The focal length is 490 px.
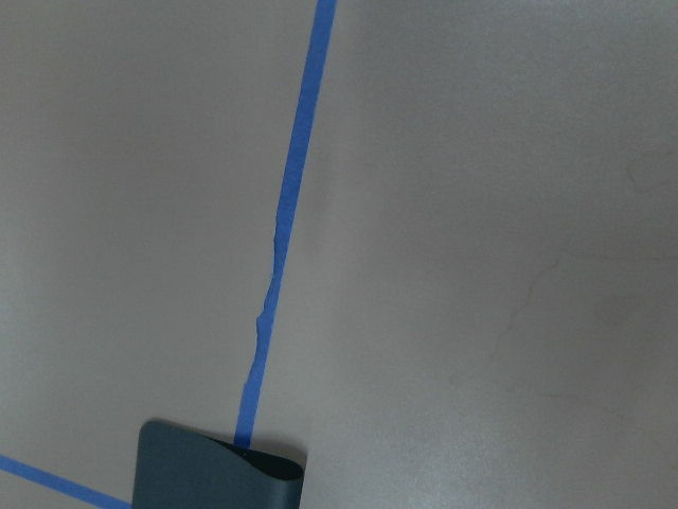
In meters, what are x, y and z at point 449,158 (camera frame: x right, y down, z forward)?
(0.054, -0.046, 0.241)

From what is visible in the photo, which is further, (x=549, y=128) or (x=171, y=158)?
(x=171, y=158)

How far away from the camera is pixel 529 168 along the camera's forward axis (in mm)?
233

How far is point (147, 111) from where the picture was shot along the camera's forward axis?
273mm

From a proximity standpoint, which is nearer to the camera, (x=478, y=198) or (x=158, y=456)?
(x=478, y=198)

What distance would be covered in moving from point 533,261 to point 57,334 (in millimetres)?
281

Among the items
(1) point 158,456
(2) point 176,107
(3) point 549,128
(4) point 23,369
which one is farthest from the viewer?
(4) point 23,369

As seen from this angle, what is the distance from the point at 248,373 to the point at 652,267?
0.212 metres

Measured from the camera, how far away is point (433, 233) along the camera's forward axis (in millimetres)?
247

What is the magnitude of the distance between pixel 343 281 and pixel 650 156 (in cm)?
15.6

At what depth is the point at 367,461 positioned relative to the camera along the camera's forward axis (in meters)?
0.268

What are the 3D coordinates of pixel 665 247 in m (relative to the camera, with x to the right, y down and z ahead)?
(0.150, -0.002, 0.224)

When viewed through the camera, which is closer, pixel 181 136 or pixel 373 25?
pixel 373 25

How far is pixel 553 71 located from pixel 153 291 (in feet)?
0.790

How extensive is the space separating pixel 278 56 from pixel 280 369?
168mm

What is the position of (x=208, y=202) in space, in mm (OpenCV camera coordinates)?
(-73, -28, 271)

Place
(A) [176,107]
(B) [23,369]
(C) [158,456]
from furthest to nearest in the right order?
1. (B) [23,369]
2. (C) [158,456]
3. (A) [176,107]

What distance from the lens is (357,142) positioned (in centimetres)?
25.0

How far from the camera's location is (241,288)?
273mm

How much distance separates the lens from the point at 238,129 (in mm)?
263

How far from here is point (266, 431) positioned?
27.9 cm

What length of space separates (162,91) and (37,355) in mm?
184

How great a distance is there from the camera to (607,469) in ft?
0.789
